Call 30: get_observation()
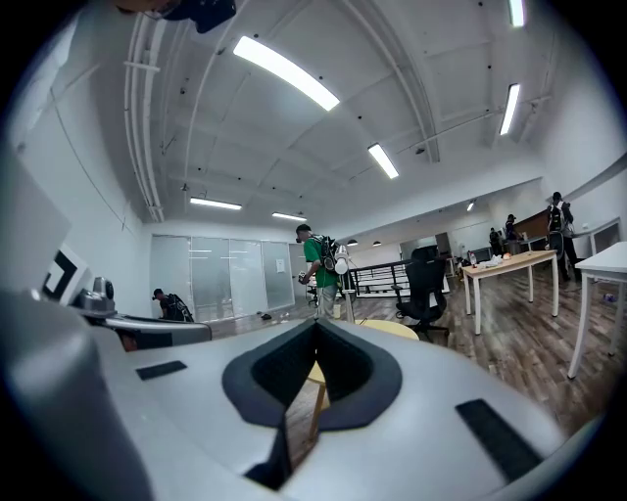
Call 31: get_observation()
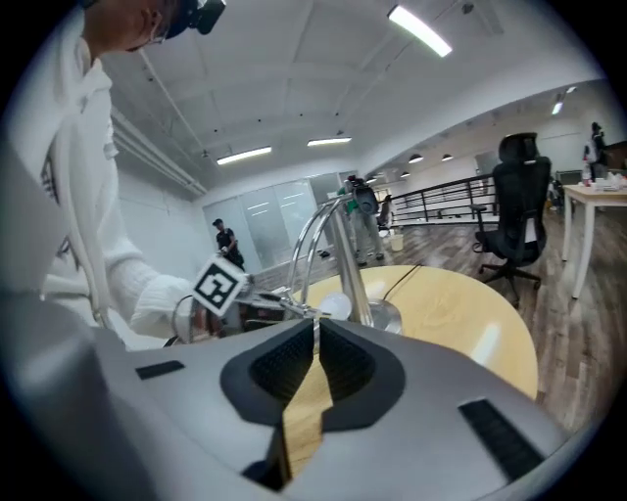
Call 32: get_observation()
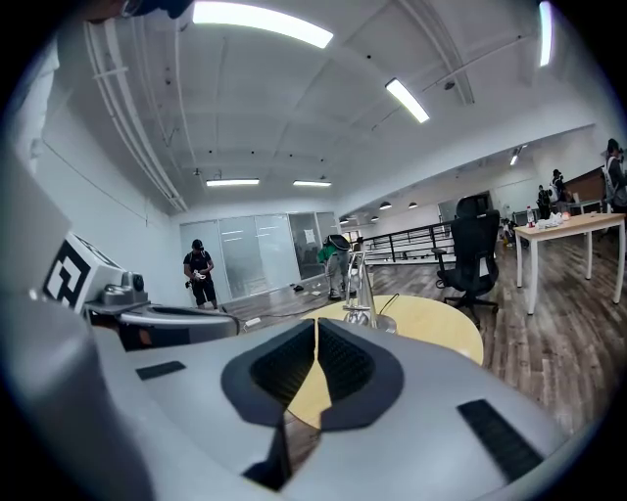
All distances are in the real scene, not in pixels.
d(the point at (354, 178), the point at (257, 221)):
3.6 metres
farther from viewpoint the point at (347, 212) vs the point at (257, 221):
the point at (347, 212)
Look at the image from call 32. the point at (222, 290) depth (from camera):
3.6 metres
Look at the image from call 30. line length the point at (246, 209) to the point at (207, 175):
1.8 metres
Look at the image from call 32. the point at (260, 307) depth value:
3.0 metres
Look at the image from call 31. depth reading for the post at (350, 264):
0.2 metres
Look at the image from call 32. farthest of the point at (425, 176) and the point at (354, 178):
the point at (354, 178)
